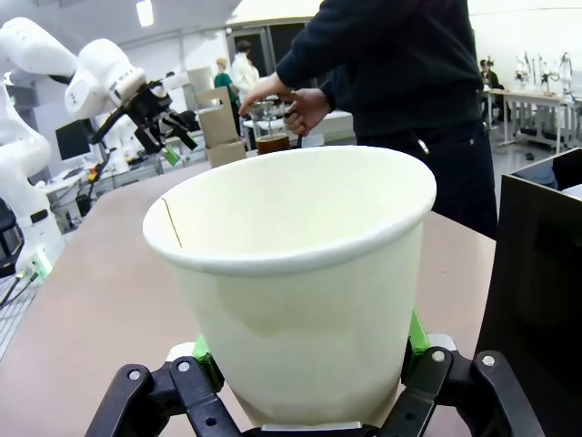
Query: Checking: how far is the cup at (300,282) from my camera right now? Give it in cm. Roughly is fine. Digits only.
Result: 7
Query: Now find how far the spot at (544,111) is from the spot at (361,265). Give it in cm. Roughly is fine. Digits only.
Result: 547
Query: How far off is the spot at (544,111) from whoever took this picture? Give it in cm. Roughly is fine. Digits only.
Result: 368
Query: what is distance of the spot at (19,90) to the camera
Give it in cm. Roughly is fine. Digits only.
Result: 420
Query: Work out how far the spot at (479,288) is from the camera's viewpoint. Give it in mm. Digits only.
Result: 270
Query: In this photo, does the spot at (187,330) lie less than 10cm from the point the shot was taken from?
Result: No.
